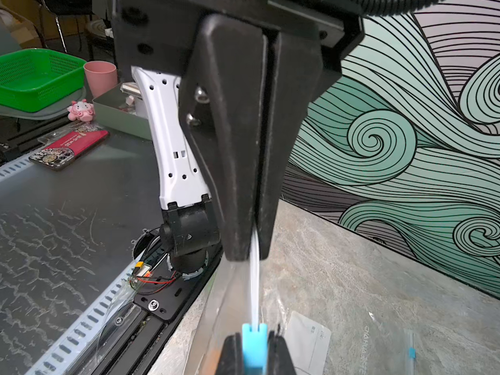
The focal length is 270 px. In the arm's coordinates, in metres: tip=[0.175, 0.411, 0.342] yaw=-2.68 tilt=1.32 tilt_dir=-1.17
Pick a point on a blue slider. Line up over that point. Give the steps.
Blue slider: at (253, 348)
Going straight down, the gripper lands at: (261, 351)
Offset right in the image ≈ -0.004 m
Offset up in the image ≈ -0.002 m
Image right, in the arm's axes = (cos(yaw), sin(yaw)) = (cos(-2.68), sin(-2.68)) = (-0.895, -0.445)
Image up, in the arm's axes = (-sin(yaw), cos(yaw)) = (0.445, -0.895)
Move = offset right · image right + offset up · image up = -0.004 · (-0.895, -0.445) + (-0.002) · (0.445, -0.895) = (0.003, 0.004) m
New position = tip + move = (0.175, 0.411) + (0.003, 0.004) = (0.178, 0.415) m
Distance to move = √(0.003² + 0.004²) = 0.005 m
Lined up already (within 0.02 m)? 0.005 < 0.02, so yes
